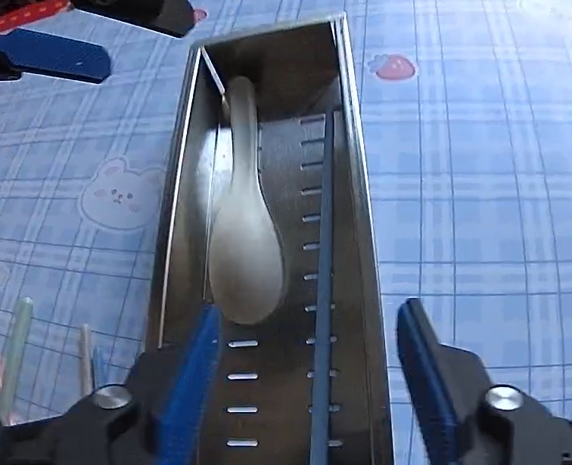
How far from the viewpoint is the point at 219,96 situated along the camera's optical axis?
28.1cm

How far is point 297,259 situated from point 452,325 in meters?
0.082

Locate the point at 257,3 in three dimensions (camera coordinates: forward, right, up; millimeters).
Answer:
(341, -24, 183)

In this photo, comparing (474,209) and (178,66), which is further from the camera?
(178,66)

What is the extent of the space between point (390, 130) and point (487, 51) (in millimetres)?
93

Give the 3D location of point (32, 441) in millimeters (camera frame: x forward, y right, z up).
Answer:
(69, -46, -39)

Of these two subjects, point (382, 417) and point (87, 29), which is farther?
point (87, 29)

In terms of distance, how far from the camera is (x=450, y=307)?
0.664 ft

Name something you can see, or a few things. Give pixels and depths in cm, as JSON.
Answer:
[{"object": "white spoon", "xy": [243, 246], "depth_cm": 22.3}, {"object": "blue chopstick", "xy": [324, 330], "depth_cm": 21.1}, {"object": "metal tray", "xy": [360, 216], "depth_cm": 18.8}]

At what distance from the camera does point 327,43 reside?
0.862 ft

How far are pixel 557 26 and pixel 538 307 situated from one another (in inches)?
7.97

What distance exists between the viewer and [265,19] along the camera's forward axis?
32.8 centimetres

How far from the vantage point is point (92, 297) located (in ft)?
0.828

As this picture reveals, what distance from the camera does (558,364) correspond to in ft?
0.578

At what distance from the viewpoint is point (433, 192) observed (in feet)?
0.755

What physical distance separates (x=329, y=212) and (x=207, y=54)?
0.126 meters

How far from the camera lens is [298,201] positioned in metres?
0.247

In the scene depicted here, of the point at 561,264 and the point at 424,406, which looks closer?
the point at 424,406
